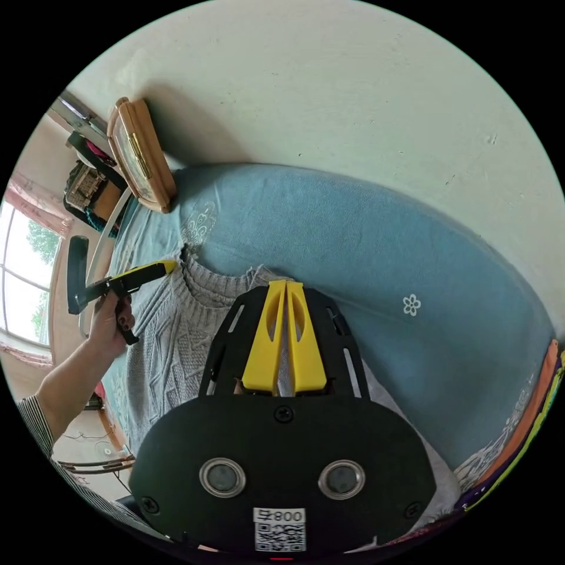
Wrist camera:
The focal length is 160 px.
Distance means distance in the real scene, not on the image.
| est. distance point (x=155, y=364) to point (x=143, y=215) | 65 cm |
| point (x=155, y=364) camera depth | 32 cm |
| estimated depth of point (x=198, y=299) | 30 cm |
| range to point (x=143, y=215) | 54 cm |
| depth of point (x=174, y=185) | 41 cm |
